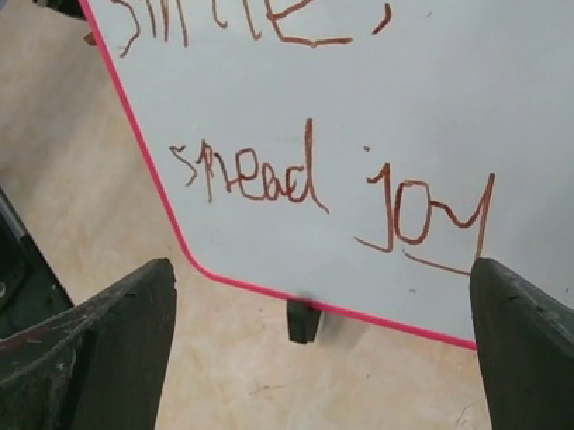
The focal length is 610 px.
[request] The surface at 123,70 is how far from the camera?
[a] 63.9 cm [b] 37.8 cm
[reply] b
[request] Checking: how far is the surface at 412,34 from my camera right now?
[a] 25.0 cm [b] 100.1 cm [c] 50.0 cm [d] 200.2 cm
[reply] a
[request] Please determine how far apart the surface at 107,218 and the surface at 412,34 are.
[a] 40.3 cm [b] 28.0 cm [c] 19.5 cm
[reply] a
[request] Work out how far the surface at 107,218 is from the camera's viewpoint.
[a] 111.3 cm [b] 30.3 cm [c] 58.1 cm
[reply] c
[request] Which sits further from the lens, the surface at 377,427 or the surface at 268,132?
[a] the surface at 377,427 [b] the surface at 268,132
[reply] a
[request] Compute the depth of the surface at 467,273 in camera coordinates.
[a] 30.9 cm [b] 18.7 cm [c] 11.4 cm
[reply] a
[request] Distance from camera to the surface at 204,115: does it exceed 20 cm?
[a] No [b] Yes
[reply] b
